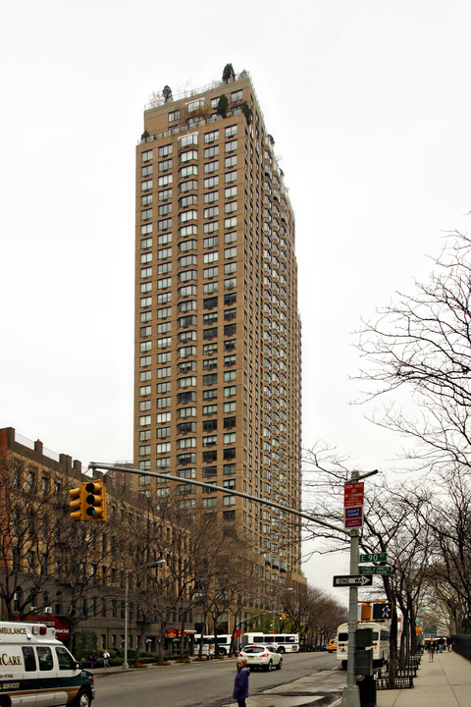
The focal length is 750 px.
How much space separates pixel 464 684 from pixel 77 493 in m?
18.9

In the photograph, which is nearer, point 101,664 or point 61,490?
point 61,490

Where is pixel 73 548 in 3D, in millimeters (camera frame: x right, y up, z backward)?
(-9222, -11061, -42406)

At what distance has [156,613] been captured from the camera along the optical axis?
59906 mm

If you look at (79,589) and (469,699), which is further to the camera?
(79,589)

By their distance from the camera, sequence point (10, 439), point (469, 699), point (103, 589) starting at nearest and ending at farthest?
point (469, 699)
point (10, 439)
point (103, 589)

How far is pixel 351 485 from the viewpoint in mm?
19234

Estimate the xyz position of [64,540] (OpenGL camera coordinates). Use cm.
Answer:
(-947, -1034, -4131)

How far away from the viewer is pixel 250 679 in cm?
3759

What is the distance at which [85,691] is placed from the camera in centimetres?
2125

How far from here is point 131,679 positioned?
124 ft

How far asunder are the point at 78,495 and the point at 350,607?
7.42 m

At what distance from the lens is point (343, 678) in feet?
124

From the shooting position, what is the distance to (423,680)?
101ft

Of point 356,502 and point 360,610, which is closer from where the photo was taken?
point 356,502

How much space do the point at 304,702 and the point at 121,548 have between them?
2665 centimetres

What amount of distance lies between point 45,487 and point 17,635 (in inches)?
1076

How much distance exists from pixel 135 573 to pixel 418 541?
965 inches

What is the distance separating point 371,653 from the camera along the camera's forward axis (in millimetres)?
18547

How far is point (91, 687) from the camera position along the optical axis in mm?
21922

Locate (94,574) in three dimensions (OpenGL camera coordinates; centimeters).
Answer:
(-821, -1291, -4356)

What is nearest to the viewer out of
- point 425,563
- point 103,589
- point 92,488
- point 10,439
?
point 92,488

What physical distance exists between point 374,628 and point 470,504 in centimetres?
1005
